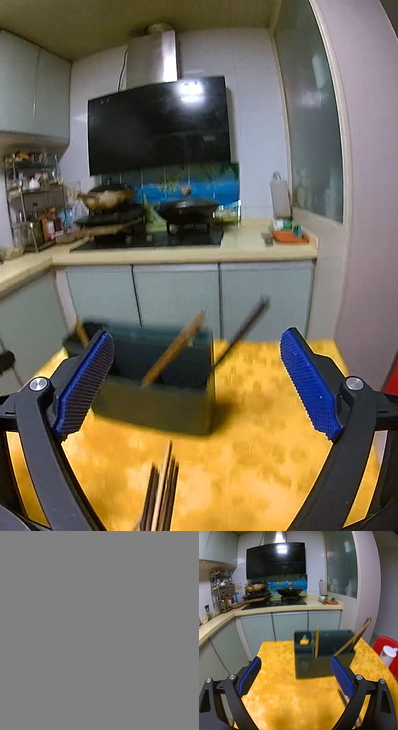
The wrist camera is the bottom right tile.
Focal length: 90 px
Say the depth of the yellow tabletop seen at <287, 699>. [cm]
Its depth is about 24.3cm.
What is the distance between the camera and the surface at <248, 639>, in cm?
Roughly 100.5cm from the viewpoint.
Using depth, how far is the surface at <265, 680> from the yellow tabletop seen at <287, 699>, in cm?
The distance is about 11.3cm.
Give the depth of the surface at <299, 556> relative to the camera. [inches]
39.3in.
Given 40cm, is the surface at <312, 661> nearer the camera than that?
Yes.
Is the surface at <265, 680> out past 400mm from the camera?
No.
